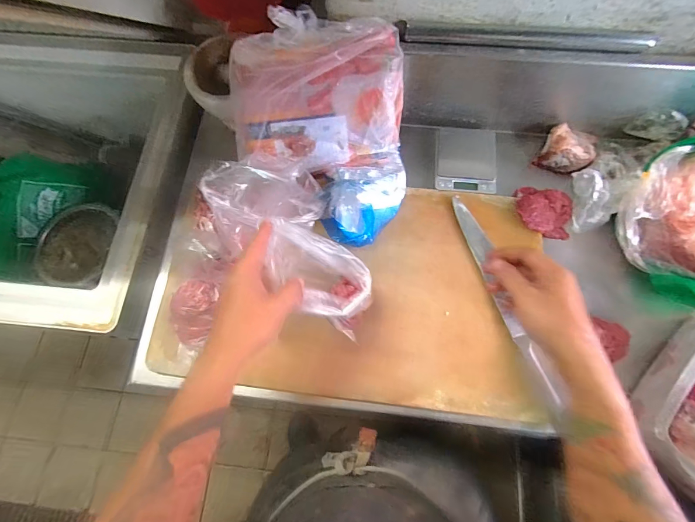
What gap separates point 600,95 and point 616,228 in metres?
0.253

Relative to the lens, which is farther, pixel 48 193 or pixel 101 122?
pixel 101 122

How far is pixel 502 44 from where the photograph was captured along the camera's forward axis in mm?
533

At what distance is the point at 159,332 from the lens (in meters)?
0.523

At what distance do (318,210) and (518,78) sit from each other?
1.394 ft

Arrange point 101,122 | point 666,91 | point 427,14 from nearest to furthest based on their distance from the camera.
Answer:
point 427,14
point 666,91
point 101,122

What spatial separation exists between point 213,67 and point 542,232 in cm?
65.5

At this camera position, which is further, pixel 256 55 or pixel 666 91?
pixel 666 91

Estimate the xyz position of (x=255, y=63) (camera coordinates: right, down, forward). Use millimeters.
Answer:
(-138, -293, 498)

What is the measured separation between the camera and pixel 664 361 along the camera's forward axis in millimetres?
496

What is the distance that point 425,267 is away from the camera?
1.783ft

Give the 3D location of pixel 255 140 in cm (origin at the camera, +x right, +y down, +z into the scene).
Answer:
(-15.5, -20.1, 56.3)

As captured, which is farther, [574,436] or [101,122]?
[101,122]

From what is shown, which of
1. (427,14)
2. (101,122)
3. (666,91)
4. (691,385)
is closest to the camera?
(691,385)

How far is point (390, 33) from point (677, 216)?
49.8cm

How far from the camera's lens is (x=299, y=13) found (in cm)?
47.8

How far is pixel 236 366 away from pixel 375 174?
0.379 meters

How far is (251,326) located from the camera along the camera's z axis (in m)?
0.330

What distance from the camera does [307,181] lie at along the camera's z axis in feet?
1.796

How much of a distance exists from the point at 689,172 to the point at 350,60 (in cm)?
54.8

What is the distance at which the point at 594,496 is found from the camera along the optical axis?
0.309 m

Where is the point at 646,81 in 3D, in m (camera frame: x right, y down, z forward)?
(0.514, -0.309, 0.593)

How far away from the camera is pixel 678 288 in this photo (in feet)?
1.814
